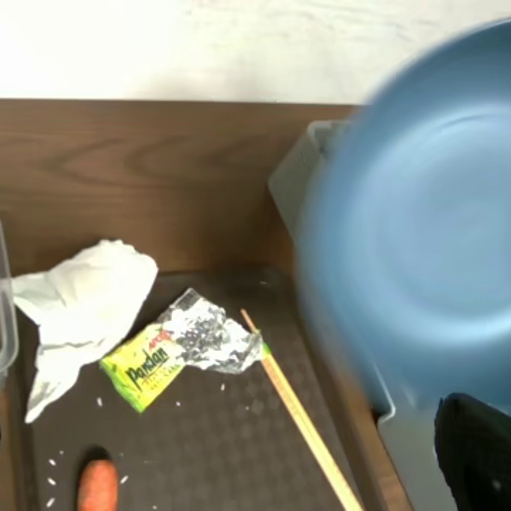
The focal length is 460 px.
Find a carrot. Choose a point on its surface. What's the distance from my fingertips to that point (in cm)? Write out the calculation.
Where the fingertips would meet: at (212, 419), depth ≈ 9.5 cm
Carrot: at (98, 484), depth ≈ 34.4 cm
Ahead = object depth - fingertip depth = 34.4 - 9.5 = 24.9 cm
Right of the fingertips ≈ -8.8 cm
Down from the fingertips ≈ 13.8 cm
Total distance = √(ahead² + right² + down²) = √(24.9² + (-8.8)² + 13.8²) = 29.8 cm
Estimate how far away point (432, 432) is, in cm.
41.4
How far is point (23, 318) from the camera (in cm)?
40.6
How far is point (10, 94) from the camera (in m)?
0.531
